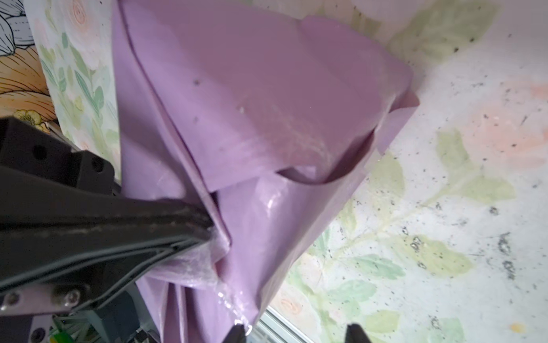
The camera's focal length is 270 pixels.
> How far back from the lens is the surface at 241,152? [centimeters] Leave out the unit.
7.8
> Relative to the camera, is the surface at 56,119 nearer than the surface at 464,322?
no
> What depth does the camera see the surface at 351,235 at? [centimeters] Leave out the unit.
22.0
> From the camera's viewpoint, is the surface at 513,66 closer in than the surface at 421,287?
yes
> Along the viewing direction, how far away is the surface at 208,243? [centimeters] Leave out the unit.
10.0
